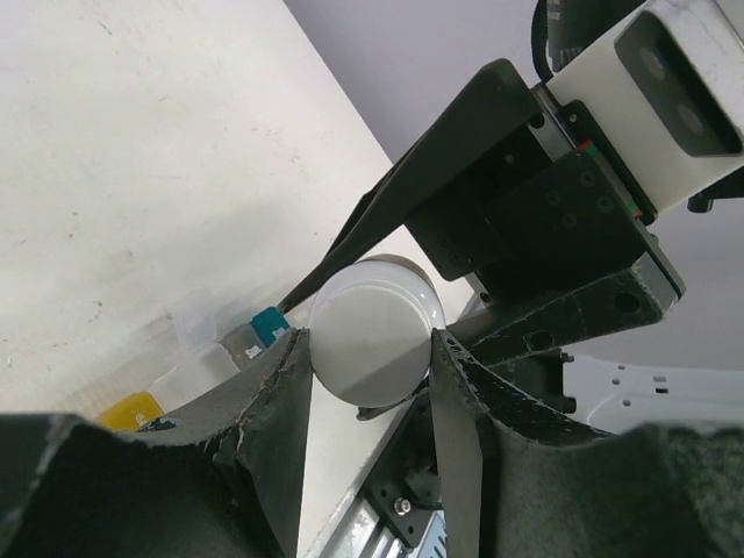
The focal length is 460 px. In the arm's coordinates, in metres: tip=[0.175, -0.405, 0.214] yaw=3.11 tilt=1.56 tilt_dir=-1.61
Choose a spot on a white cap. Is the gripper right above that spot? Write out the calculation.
White cap: pixel (376, 314)
Where the gripper would land: (372, 338)
Gap right in the image ≈ -0.009 m
Gap up in the image ≈ 0.000 m
Image right, in the arm's axes = (cos(yaw), sin(yaw)) = (cos(3.11), sin(3.11)) = (-1.000, 0.032)
Image up, in the arm's axes = (-sin(yaw), cos(yaw)) = (-0.032, -1.000)
Move = gap right × image right + gap up × image up = -0.009 × (-1.000, 0.032) + 0.000 × (-0.032, -1.000) = (0.009, 0.000) m
New position = tip + move = (0.175, -0.405) + (0.009, 0.000) = (0.184, -0.405) m
Length of the move = √(0.009² + 0.000²) = 0.009 m
Lined up (within 0.02 m)? 0.009 < 0.02, so yes
